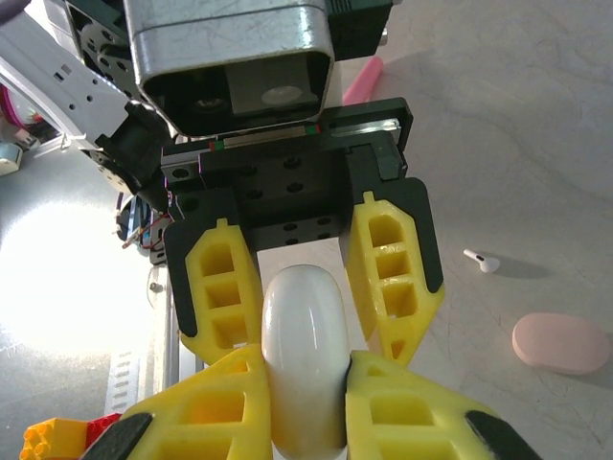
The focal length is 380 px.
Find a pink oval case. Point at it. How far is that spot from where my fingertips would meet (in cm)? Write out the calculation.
Where the fingertips would meet: at (308, 373), depth ~ 9.3 cm
Pink oval case: at (560, 343), depth ~ 27.2 cm
Forward = object depth - fingertip depth = 27.2 - 9.3 = 17.9 cm
Right of the fingertips ~ 18.8 cm
Down from the fingertips ~ 4.7 cm
Straight-line distance = sqrt(forward**2 + right**2 + down**2) = sqrt(17.9**2 + 18.8**2 + 4.7**2) = 26.4 cm
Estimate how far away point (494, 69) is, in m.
0.460
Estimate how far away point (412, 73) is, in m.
0.503
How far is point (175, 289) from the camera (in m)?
0.122
